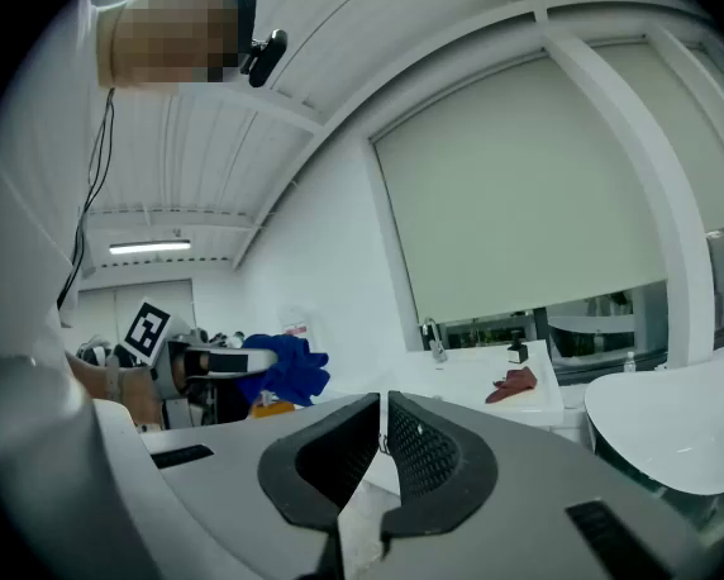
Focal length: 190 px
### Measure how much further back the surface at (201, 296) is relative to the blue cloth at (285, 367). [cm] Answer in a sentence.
The camera's distance to the surface at (201, 296) is greater than its distance to the blue cloth at (285, 367) by 345.8 centimeters.

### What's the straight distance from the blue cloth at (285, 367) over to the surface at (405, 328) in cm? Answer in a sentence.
Measured point to point, the blue cloth at (285, 367) and the surface at (405, 328) are 106.7 centimeters apart.

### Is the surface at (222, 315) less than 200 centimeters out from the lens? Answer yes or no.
No.

